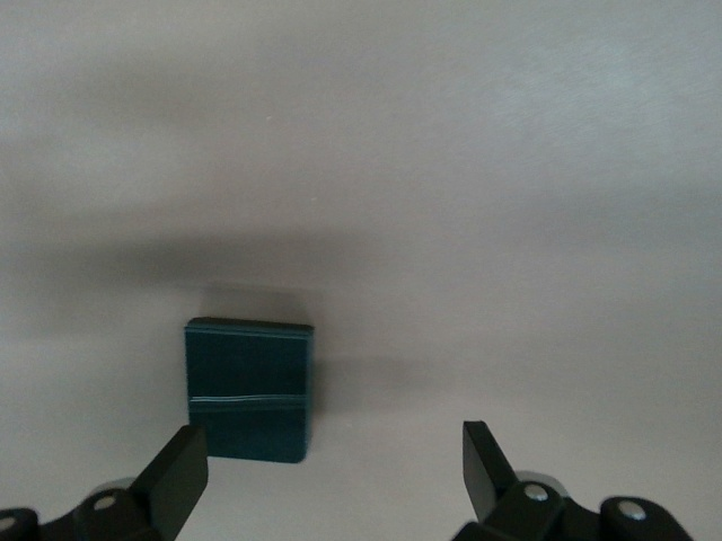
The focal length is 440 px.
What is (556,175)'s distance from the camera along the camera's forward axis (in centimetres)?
22.8

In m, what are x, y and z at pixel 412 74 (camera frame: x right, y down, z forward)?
(0.025, -0.101, 0.222)

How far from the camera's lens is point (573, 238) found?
23.4 centimetres

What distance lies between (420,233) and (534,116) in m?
0.083

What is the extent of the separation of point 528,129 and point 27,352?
322 millimetres

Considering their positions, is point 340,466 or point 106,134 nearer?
point 106,134

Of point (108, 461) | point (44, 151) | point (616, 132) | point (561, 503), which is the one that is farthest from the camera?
point (108, 461)

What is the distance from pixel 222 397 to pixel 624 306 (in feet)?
0.757

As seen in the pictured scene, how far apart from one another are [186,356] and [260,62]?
0.164 m

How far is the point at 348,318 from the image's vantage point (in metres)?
0.252

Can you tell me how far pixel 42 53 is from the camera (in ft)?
0.760

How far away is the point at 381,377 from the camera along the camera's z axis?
0.258 meters

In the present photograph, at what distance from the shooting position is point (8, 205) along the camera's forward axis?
25.1 centimetres

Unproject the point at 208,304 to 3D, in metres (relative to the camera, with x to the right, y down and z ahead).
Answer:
(-0.091, 0.019, 0.255)

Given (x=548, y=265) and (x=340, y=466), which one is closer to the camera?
(x=548, y=265)

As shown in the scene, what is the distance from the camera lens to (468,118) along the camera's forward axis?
0.225 metres

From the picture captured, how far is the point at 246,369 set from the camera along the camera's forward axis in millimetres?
244

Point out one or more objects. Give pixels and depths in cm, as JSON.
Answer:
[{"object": "phone", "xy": [249, 389], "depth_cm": 24.6}]
